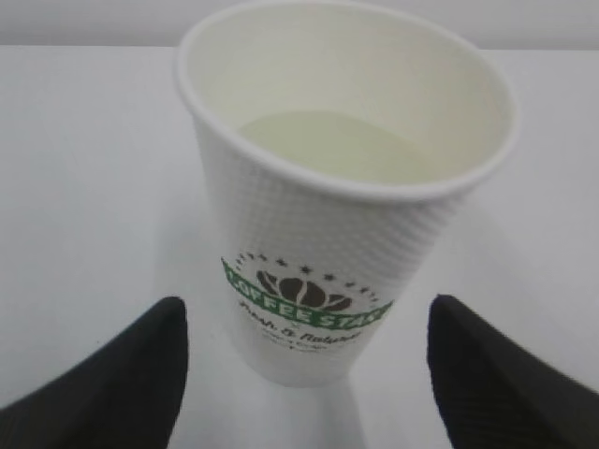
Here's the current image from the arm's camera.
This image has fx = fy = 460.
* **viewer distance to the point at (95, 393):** 7.4 centimeters
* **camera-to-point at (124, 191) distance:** 23.4 centimeters
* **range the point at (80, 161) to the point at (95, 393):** 20.0 centimeters
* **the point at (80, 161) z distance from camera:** 24.7 centimeters
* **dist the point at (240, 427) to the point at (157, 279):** 7.2 centimeters
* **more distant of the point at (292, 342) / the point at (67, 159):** the point at (67, 159)
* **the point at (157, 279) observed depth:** 19.9 centimeters
